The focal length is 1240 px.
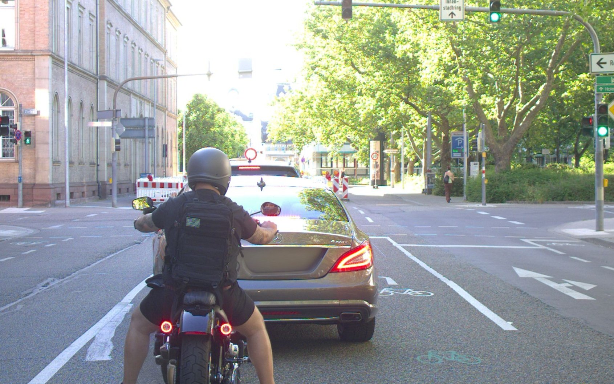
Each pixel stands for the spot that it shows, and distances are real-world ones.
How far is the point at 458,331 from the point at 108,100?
50.1 m

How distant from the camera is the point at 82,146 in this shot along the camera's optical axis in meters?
53.8

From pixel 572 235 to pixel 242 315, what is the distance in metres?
23.1

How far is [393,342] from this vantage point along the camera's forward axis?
10.9 m

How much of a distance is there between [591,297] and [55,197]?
117 ft

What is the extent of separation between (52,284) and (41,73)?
32701 mm

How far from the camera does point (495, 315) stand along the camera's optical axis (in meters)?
13.0

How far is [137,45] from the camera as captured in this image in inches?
2743

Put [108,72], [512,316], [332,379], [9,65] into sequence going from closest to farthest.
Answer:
[332,379] → [512,316] → [9,65] → [108,72]

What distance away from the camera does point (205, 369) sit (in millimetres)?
6713

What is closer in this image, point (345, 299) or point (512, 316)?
point (345, 299)

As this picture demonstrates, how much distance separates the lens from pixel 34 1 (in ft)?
158

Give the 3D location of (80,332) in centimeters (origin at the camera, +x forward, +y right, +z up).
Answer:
(1179, -215, -132)

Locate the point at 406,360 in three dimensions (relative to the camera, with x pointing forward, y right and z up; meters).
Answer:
(10.00, 0.80, -1.34)

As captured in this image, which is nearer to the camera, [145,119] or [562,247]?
[562,247]

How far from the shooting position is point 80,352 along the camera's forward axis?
408 inches

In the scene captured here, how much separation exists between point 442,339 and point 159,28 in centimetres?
7022

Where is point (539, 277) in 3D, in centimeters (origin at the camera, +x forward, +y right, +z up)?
(1785, 332, -122)

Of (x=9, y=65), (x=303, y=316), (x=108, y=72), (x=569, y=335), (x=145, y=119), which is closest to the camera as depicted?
(x=303, y=316)

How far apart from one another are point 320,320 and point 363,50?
215 ft

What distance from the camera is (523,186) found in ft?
180

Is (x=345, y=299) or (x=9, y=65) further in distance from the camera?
(x=9, y=65)

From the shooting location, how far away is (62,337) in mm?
11347
